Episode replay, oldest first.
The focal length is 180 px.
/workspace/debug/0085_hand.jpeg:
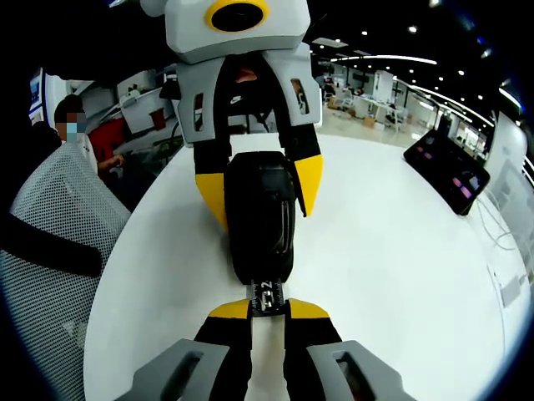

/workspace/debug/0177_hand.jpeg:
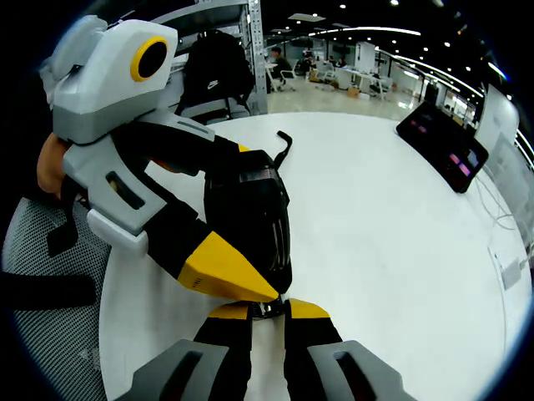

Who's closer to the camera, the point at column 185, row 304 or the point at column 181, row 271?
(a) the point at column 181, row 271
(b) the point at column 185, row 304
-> a
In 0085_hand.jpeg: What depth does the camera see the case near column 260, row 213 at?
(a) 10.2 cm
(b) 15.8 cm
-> a
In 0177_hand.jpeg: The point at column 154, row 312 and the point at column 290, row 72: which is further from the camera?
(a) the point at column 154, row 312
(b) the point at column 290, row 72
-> b
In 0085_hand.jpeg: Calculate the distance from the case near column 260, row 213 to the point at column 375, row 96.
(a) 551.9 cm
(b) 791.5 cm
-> a
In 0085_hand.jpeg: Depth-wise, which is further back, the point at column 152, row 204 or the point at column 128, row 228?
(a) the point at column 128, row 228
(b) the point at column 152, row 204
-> b
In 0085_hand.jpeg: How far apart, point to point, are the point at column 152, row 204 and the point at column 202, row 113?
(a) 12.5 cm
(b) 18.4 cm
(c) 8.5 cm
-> b
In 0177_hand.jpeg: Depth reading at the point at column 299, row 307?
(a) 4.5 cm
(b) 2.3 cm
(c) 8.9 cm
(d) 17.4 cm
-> c
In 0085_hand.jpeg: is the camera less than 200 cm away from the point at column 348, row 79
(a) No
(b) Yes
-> a
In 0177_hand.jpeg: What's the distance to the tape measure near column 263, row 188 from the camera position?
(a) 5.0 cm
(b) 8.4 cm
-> b
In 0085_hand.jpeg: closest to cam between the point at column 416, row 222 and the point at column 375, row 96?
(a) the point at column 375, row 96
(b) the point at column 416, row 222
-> b
